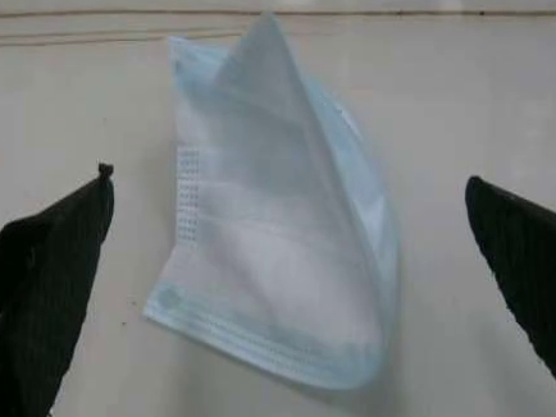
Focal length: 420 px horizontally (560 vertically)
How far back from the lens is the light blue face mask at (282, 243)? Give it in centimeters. Roughly 16.6 cm from the viewpoint.
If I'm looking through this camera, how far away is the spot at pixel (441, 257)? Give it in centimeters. The depth is 16.3 cm.
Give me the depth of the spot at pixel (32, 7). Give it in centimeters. I'd say 27.8 cm.
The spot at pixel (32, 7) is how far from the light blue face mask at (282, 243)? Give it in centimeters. It's about 24.1 cm.
